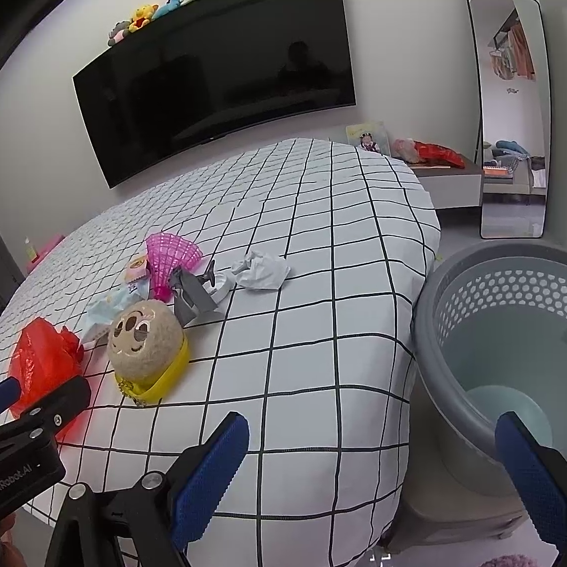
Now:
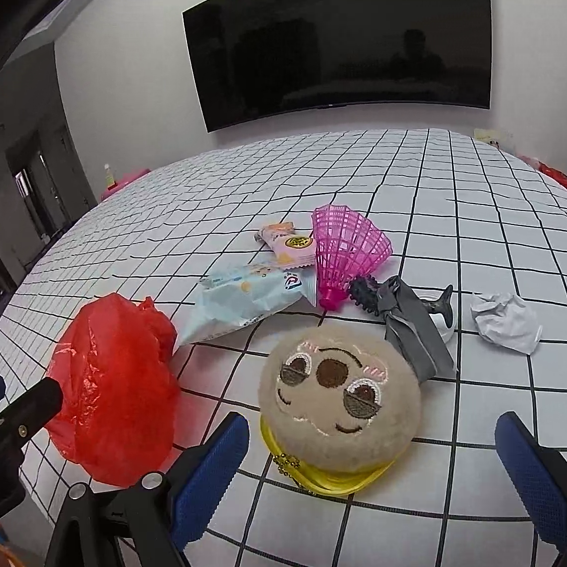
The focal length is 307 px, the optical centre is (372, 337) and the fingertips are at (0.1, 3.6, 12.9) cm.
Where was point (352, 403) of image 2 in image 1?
[137, 334]
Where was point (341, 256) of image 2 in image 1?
[162, 265]
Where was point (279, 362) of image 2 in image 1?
[114, 328]
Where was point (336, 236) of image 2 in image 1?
[157, 253]
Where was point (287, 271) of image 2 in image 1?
[130, 283]
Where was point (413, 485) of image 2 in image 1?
[189, 387]
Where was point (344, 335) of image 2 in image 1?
[142, 304]
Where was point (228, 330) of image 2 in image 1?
[104, 329]
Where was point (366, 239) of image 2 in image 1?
[177, 249]
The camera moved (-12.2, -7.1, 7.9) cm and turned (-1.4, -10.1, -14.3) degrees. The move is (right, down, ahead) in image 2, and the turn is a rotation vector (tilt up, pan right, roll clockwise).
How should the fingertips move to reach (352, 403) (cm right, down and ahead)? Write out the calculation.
Match in image 1: (137, 334)
Lens distortion: too large to triangulate
Depth ≈ 12.1 cm
Right of the camera = (x − centre x) × depth ÷ focal length = (352 − 372) × 12.1 ÷ 307 = -0.8 cm
Down from the camera = (y − centre y) × depth ÷ focal length = (403 − 337) × 12.1 ÷ 307 = 2.6 cm
Offset = (right, down, depth) − fingertips = (-0.8, 2.6, 12.1) − (0.1, 3.6, 12.9) = (-0.9, -1.0, -0.8) cm
Between the fingers? maybe
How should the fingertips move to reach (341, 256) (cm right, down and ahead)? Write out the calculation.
Match in image 1: (162, 265)
Lens distortion: too large to triangulate
Depth ≈ 20.8 cm
Right of the camera ≈ -2.1 cm
Down from the camera ≈ -5.7 cm
Offset = (right, down, depth) − fingertips = (-2.1, -5.7, 20.8) − (0.1, 3.6, 12.9) = (-2.2, -9.3, 7.9) cm
Between the fingers? no
